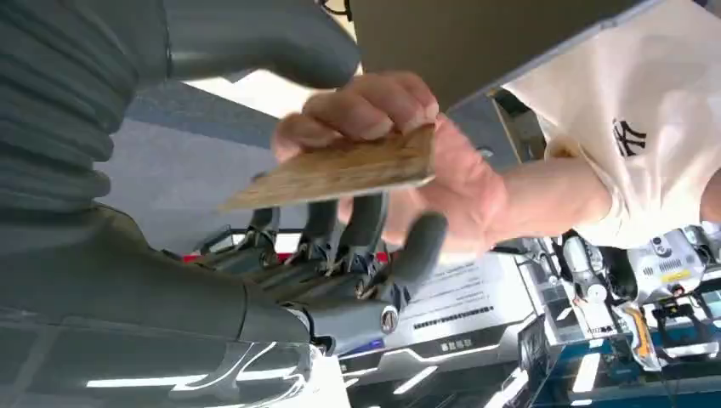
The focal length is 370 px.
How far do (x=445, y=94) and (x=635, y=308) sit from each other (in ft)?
6.611

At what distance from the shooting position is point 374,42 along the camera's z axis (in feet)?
0.840

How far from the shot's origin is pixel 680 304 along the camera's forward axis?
5.267 ft

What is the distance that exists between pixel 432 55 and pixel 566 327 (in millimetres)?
5468

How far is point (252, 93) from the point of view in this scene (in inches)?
21.21

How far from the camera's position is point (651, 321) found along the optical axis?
165.4 centimetres

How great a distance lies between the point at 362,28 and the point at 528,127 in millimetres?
3135

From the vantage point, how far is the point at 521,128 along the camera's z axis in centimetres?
304.5

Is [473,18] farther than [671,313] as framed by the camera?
No

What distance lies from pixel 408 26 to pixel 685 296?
6.568ft

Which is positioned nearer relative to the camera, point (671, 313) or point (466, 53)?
point (466, 53)

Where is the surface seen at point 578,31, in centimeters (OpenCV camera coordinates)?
(10.1, -8.2, 16.9)

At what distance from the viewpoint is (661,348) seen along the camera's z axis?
1.559 m

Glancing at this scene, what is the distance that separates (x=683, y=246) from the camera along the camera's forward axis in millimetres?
1543

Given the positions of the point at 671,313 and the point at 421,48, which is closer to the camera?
the point at 421,48

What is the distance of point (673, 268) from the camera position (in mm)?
1530

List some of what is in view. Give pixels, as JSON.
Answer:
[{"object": "card", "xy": [340, 170]}]

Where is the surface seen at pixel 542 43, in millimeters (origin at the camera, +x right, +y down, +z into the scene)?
(89, -80, 177)
